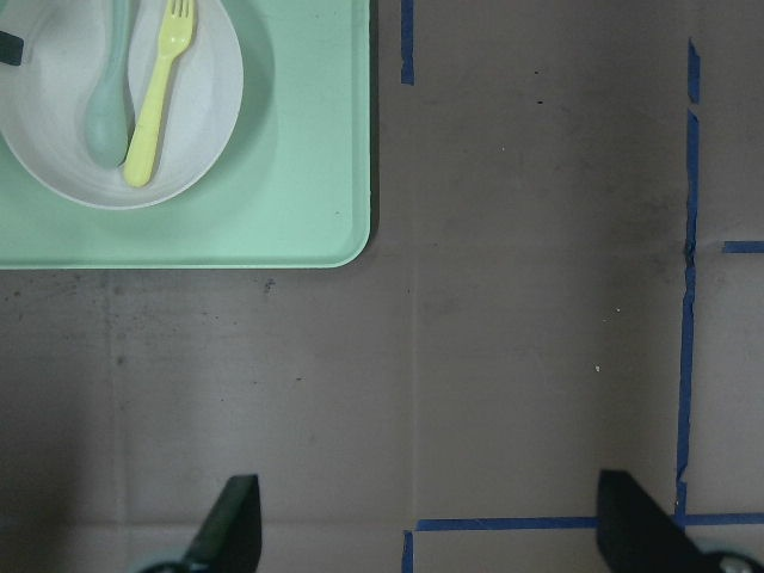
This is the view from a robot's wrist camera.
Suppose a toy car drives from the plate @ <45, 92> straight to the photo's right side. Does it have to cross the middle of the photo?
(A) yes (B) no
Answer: (A) yes
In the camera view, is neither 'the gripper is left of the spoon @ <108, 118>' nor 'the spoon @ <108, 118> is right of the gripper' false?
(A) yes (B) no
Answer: (B) no
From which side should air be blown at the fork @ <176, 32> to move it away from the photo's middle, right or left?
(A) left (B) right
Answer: (B) right
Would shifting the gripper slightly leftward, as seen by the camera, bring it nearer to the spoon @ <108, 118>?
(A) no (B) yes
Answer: (B) yes
